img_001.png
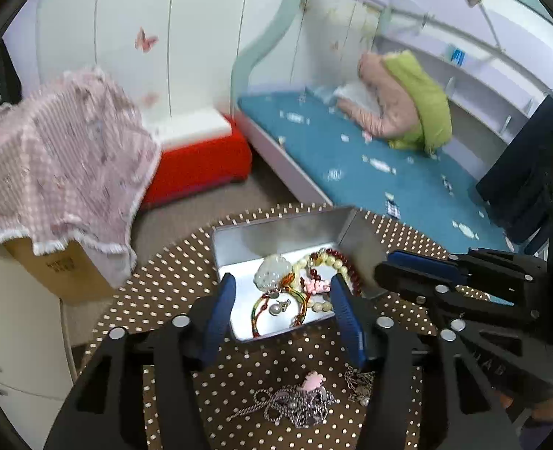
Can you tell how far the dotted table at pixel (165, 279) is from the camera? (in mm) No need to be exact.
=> 214
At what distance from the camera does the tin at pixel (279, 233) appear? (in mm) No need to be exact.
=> 212
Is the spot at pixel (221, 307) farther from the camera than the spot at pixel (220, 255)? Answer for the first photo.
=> No.
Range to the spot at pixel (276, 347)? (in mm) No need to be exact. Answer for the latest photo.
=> 186
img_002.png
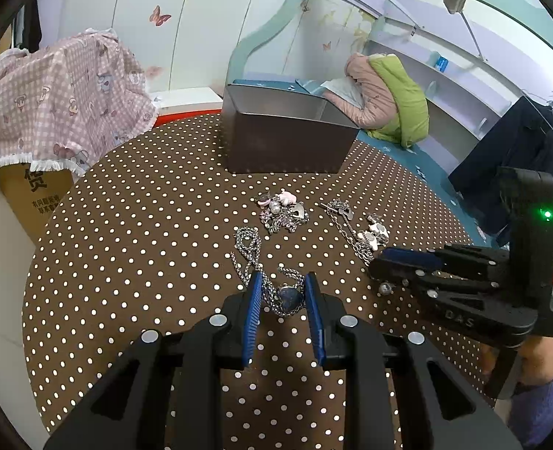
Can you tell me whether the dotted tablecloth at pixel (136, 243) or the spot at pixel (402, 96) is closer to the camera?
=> dotted tablecloth at pixel (136, 243)
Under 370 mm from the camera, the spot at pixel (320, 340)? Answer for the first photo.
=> Yes.
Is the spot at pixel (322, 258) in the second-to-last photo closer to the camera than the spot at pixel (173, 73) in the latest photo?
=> Yes.
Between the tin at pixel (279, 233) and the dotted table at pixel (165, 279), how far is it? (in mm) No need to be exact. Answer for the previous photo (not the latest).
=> 130
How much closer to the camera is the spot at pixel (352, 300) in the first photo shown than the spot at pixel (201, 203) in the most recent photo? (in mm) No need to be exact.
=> 99
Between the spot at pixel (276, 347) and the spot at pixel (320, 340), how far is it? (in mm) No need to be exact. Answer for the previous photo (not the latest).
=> 44
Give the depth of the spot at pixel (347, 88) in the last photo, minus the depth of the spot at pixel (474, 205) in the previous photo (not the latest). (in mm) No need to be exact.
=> 344
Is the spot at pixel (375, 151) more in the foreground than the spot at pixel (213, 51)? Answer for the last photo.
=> Yes.
